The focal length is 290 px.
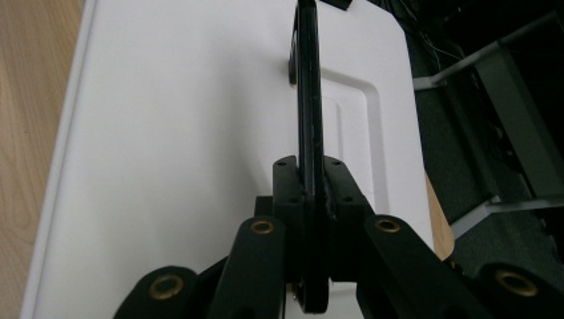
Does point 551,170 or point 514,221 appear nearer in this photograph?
point 551,170

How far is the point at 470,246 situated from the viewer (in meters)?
1.406

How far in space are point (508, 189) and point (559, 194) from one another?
18.42 inches

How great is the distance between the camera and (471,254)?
1395 mm

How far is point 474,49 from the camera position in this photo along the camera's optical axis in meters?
1.742

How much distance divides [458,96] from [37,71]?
6.488 feet

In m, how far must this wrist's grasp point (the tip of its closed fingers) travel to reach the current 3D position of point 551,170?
1.735

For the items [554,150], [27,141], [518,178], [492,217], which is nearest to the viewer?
[27,141]

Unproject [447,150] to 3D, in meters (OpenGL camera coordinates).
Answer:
(0.902, 0.051, -1.553)

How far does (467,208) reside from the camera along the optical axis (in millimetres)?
1511

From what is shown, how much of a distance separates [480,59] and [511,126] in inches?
14.27

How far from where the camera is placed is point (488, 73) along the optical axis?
1.389 metres

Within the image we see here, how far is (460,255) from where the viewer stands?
4.454 ft

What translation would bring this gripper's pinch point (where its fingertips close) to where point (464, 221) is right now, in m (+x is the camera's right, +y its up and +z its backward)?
(0.908, -0.296, -1.316)

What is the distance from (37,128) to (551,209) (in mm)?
2193

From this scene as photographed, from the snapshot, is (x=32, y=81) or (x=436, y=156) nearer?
(x=32, y=81)

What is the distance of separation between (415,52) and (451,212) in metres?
0.898

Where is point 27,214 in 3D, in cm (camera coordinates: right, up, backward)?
(-20.8, -4.5, -23.5)

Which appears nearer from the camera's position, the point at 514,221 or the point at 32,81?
the point at 32,81

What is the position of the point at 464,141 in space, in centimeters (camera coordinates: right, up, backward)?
(105.7, 10.8, -164.6)

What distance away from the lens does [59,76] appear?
0.269 meters

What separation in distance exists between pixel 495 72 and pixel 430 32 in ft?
1.702

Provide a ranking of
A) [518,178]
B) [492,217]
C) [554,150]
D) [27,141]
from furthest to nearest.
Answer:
[518,178] > [492,217] > [554,150] > [27,141]

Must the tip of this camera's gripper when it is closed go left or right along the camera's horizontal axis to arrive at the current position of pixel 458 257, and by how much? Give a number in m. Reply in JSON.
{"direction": "right", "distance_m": 0.826}

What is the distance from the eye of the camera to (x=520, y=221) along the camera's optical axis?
1659mm

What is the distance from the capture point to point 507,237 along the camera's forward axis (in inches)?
61.61

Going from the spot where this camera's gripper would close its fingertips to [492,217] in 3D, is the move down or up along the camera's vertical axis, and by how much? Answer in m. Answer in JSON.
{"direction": "down", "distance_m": 0.299}
